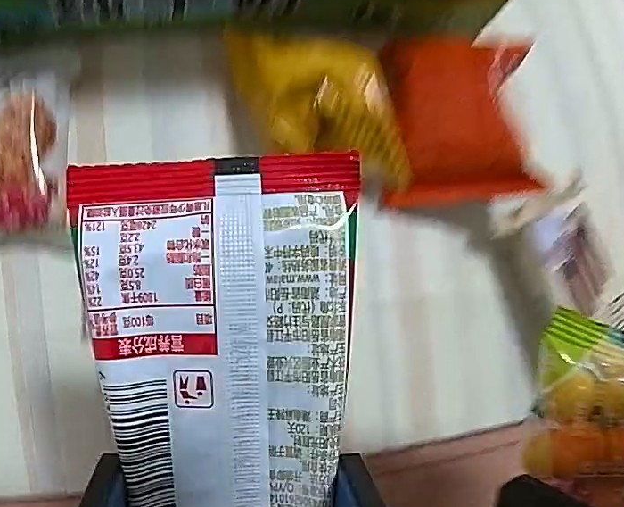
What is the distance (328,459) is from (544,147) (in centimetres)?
24.8

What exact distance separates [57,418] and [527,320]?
0.765ft

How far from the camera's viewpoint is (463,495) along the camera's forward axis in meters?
0.247

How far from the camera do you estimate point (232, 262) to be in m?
0.103

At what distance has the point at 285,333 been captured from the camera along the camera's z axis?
0.105 metres

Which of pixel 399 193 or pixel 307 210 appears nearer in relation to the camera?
pixel 307 210

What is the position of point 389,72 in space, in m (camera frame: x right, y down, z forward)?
(0.038, -0.084, 0.244)

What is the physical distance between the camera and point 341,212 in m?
0.106

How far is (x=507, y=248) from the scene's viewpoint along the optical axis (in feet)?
0.901

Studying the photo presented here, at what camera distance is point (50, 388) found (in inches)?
8.06

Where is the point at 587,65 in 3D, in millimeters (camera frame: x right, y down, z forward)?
(186, -127, 317)

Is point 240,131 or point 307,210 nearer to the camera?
point 307,210

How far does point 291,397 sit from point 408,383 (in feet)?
0.503

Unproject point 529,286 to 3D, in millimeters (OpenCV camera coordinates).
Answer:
(116, 15, 275)

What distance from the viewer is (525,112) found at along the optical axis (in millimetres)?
293

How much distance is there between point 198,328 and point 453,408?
0.186 meters

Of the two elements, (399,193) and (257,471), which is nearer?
(257,471)

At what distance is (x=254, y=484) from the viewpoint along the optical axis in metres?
0.107

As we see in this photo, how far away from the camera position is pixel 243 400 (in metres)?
0.105

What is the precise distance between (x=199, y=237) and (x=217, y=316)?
15 millimetres

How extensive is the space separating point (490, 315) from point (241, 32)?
0.180 meters
